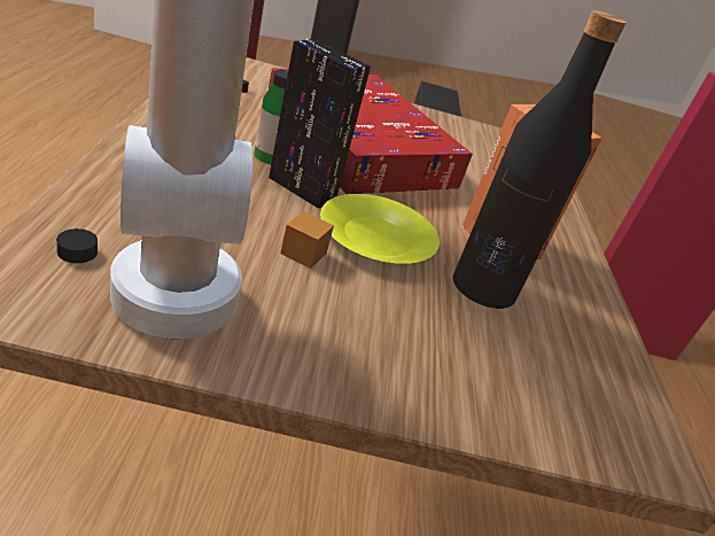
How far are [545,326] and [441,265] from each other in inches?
5.27

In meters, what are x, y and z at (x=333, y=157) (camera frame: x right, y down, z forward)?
(-0.028, -0.128, 0.711)

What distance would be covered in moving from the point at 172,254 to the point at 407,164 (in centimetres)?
40.7

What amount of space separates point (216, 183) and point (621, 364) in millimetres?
455

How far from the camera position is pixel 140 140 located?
0.447 metres

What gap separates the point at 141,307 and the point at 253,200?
0.262m

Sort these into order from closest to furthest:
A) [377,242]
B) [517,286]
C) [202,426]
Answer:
[517,286] → [377,242] → [202,426]

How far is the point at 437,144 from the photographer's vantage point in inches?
33.66

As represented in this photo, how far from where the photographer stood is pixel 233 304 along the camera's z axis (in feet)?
1.761

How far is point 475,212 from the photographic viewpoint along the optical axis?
0.775 metres

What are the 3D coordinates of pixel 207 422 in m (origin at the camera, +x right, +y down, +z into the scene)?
(-0.374, 0.386, 1.531)

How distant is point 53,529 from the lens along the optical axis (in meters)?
1.235

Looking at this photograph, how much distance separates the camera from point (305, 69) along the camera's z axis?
683 mm

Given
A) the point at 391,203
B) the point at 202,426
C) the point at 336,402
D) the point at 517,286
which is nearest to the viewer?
the point at 336,402

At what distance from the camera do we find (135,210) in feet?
1.465

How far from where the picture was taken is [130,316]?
50.4 centimetres

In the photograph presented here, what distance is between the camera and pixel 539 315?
0.679 meters

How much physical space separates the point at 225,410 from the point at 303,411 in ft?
0.204

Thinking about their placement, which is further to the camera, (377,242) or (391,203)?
(391,203)

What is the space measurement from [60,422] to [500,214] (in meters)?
1.240

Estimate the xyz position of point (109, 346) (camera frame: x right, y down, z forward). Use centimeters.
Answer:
(-19.9, 6.3, 49.3)

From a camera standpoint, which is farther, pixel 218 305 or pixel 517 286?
pixel 517 286

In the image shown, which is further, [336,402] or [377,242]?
[377,242]
